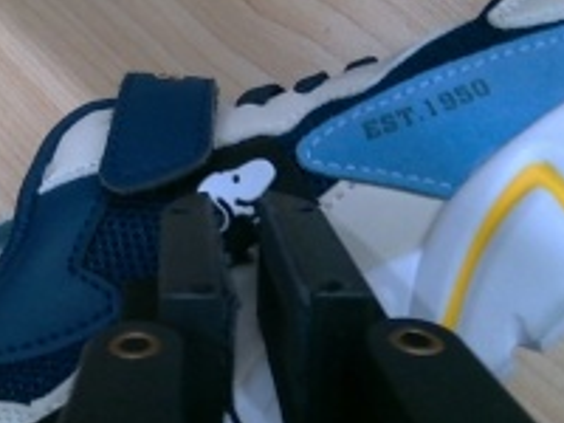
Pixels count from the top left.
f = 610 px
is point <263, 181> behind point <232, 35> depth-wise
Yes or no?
no
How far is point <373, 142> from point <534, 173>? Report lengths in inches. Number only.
1.1
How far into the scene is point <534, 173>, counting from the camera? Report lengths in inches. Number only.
4.5
